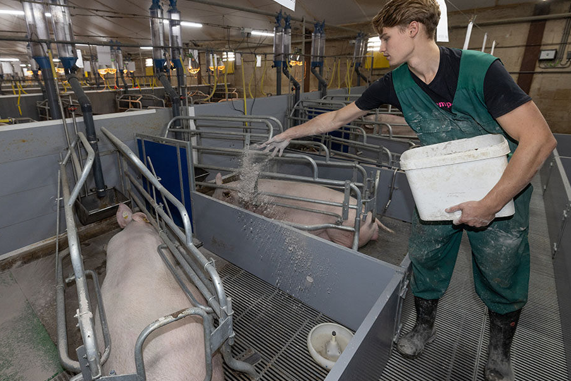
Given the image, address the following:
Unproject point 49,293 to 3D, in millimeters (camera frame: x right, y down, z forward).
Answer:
(-1914, 833, 2416)

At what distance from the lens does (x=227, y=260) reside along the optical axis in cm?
287

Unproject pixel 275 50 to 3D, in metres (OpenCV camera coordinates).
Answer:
(-0.21, -2.62, 5.70)

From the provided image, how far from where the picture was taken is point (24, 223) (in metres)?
2.87

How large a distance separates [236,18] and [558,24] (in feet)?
28.6

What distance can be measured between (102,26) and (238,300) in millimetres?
13297

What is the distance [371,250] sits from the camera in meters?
3.16

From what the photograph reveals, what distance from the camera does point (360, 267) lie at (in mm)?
1903

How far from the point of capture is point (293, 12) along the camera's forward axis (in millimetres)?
8469

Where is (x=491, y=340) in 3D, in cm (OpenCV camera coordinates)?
(110, 81, 176)

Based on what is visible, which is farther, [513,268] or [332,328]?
[332,328]

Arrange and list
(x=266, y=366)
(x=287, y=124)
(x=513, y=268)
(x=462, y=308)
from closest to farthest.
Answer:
(x=513, y=268) < (x=266, y=366) < (x=462, y=308) < (x=287, y=124)

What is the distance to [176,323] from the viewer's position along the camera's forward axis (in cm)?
146

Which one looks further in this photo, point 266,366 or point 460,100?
point 266,366

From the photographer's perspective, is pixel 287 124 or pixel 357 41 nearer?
pixel 287 124

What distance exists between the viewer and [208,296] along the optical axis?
53.1 inches

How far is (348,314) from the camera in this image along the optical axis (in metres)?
2.11

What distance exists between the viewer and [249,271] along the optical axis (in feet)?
8.84

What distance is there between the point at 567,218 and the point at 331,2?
764cm

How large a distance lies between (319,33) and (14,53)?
19608mm

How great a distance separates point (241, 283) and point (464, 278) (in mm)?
1803

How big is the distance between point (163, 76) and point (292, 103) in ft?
9.44

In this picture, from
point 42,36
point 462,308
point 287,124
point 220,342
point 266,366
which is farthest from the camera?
point 287,124
